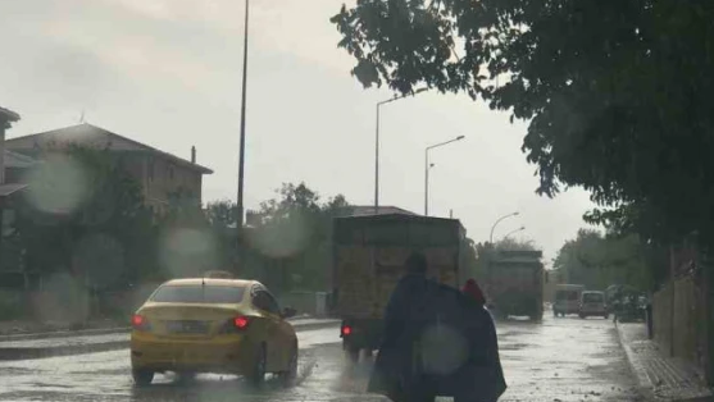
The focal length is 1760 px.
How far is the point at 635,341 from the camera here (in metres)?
52.3

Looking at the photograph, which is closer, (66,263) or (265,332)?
(265,332)

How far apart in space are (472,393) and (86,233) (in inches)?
2163

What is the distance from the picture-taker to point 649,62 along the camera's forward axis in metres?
21.3

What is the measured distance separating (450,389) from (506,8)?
852cm

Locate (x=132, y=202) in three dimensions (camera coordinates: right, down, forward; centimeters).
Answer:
(-908, 8, 7106)

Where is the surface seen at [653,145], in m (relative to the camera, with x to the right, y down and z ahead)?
(3.76, -0.71, 22.57)

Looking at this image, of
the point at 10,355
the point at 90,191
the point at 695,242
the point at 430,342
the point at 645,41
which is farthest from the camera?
the point at 90,191

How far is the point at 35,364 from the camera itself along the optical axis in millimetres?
31376

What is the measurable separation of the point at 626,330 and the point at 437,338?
51.7 m

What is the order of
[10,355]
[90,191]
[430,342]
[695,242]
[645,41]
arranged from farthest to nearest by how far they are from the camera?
[90,191] → [10,355] → [695,242] → [645,41] → [430,342]

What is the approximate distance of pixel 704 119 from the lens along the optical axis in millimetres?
22524

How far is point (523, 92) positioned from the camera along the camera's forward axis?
2411cm

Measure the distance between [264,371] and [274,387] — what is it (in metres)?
0.28

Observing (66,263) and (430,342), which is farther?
(66,263)

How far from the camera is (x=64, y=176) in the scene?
69.8 meters

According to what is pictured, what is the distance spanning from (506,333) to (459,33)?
3655 cm

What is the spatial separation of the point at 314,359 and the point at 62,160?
3791cm

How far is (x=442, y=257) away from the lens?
1538 inches

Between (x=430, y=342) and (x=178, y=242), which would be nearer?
(x=430, y=342)

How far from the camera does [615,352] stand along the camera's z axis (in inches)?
1678

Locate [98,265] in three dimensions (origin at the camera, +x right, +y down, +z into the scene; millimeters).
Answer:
(-10334, 2584, 69988)

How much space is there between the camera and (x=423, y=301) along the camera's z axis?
15830 mm
